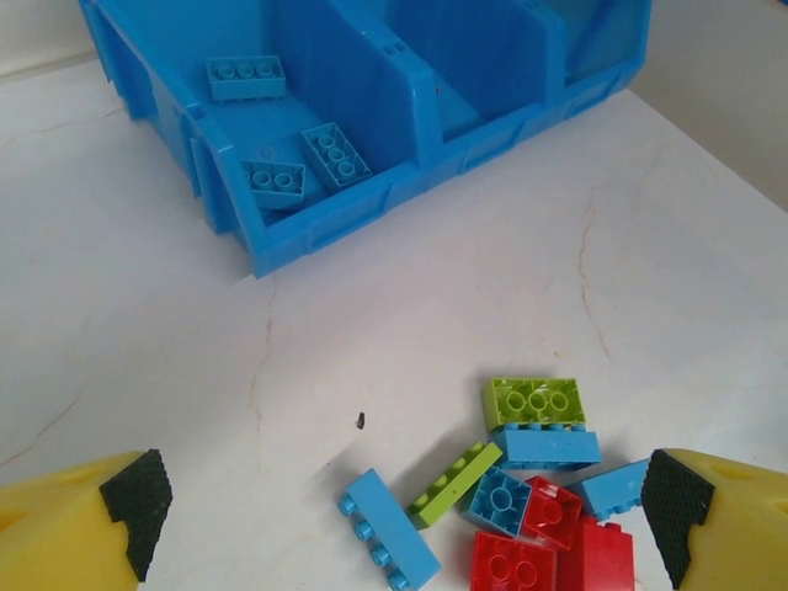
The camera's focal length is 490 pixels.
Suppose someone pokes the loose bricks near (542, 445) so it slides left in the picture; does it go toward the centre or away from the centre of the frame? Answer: Toward the centre
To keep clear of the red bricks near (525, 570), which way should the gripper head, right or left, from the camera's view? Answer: Left
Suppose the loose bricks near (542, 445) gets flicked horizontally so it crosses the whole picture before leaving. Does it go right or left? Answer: Left
